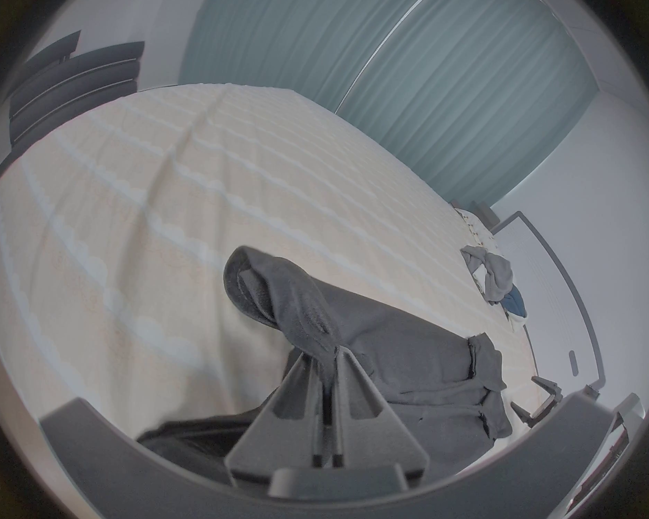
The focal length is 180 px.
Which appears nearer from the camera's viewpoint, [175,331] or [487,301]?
[175,331]

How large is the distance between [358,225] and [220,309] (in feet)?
0.741

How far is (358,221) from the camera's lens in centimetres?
28.6

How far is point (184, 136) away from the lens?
18.9cm

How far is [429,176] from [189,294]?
1773mm

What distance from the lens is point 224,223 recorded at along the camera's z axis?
0.528 ft

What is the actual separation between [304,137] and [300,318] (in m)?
0.451

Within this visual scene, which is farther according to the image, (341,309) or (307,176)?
(307,176)

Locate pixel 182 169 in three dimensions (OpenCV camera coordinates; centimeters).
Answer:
(-16.7, -10.6, 16.2)

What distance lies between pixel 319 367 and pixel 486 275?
0.681 metres

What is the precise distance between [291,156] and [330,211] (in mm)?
141

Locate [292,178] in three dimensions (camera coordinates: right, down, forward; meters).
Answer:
(-0.050, -0.123, 0.258)

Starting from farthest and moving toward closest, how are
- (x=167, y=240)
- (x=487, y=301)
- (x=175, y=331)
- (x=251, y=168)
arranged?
(x=487, y=301) > (x=251, y=168) > (x=167, y=240) > (x=175, y=331)

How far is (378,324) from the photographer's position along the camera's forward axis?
0.586ft

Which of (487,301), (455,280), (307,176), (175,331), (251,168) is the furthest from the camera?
(487,301)

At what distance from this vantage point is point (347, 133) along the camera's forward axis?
696 mm

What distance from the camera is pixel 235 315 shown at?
123 millimetres

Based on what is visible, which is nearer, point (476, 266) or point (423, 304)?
point (423, 304)

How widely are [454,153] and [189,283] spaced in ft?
5.881

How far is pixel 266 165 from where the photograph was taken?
24.5cm

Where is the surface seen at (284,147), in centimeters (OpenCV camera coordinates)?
(-7.7, -21.9, 30.9)

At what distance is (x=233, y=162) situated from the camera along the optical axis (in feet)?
0.697

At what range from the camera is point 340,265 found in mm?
212
